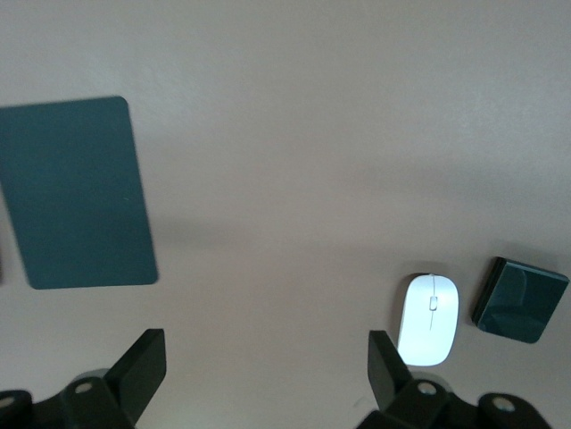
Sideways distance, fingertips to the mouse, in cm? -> 16.1 cm right.
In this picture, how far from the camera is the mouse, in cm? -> 36.8 cm.
